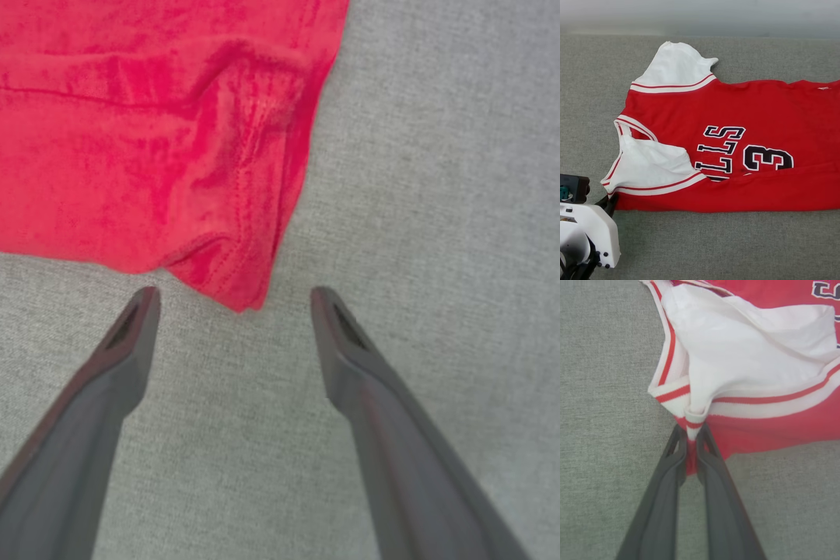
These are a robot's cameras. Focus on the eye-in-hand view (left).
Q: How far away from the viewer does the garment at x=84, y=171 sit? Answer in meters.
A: 0.137 m
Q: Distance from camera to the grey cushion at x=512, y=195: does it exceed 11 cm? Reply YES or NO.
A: YES
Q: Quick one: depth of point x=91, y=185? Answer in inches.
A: 5.4 in
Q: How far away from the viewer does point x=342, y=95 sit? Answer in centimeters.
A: 15.4 cm
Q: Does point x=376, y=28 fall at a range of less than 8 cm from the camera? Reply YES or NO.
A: NO
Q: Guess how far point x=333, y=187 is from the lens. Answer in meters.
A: 0.153 m
